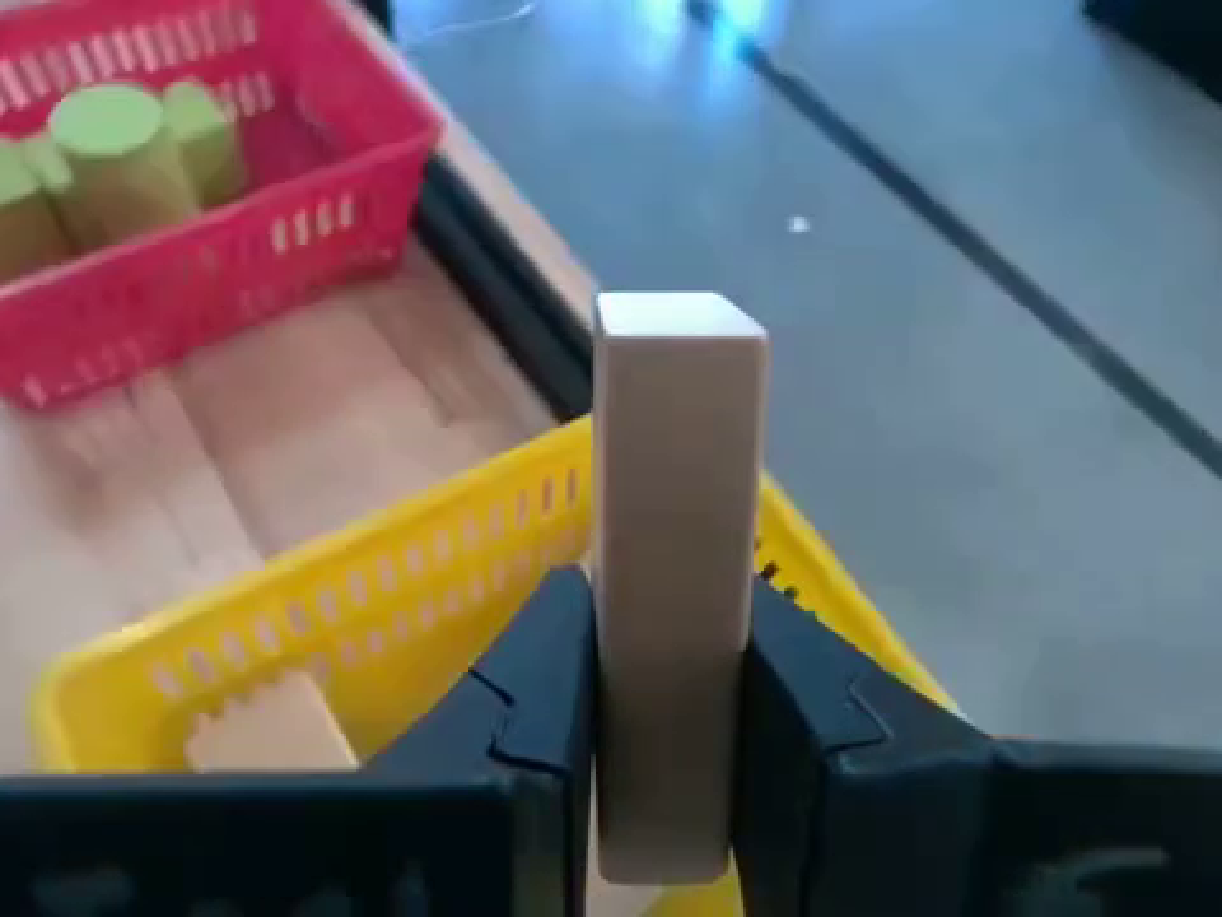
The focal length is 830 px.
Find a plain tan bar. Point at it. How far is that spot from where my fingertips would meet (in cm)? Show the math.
Where the fingertips would meet: pixel (640, 602), depth ~ 10.9 cm
Plain tan bar: pixel (678, 485), depth ~ 7.3 cm
Ahead = object depth - fingertip depth = 7.3 - 10.9 = -3.6 cm
Right of the fingertips ~ 0.0 cm
Down from the fingertips ~ -1.6 cm
Distance = sqrt(ahead**2 + right**2 + down**2) = sqrt((-3.6)**2 + 0.0**2 + (-1.6)**2) = 3.9 cm
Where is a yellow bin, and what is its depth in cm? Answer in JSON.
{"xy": [372, 635], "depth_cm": 19.7}
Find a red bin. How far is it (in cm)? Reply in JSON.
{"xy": [92, 189], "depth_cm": 23.4}
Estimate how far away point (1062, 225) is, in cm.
155.9
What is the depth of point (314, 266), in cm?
26.0
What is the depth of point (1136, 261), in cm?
153.8
